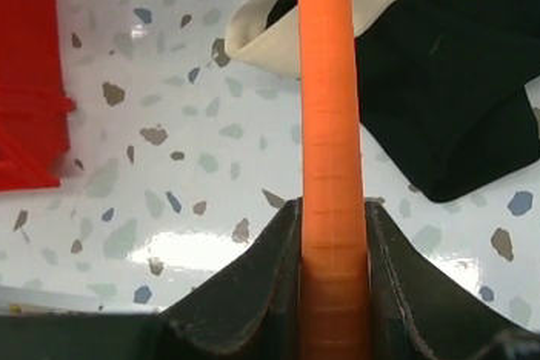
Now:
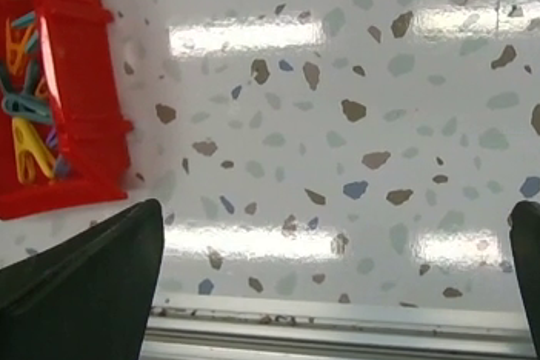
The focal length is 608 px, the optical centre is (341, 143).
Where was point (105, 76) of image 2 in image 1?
[47, 46]
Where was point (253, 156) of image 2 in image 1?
[206, 147]
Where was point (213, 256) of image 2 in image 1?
[153, 259]
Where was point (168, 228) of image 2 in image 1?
[105, 224]
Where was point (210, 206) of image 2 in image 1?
[154, 203]
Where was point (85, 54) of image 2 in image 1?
[24, 18]
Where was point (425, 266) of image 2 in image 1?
hidden
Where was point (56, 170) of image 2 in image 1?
out of view
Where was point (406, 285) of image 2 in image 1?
hidden
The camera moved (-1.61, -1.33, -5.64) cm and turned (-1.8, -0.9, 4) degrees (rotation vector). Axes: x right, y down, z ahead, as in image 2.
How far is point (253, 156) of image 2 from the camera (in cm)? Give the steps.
Same point in image 1: (206, 147)
Lens distortion: small
Corrected for the turn = (206, 147) rotated by (1.8, 0.9, -4) degrees = (216, 137)
Shift in x = 216 - 253 = -37 px
Pixels from centre = 216 - 341 = -125 px
Depth = (focal length * move right - pixels from centre * move ahead) / shift = (608 * (-1.61) - (-125) * (-5.64)) / (-37) = (-978.88 - 705) / (-37) = -1683.88 / (-37) = 45.5 cm
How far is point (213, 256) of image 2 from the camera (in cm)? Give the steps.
Same point in image 1: (153, 259)
Lens distortion: small
Corrected for the turn = (153, 259) rotated by (1.8, 0.9, -4) degrees = (172, 251)
Shift in x = 172 - 213 = -41 px
Pixels from centre = 172 - 341 = -169 px
Depth = (focal length * move right - pixels from centre * move ahead) / shift = (608 * (-1.61) - (-169) * (-5.64)) / (-41) = (-978.88 - 953.16) / (-41) = -1932.04 / (-41) = 47.1 cm
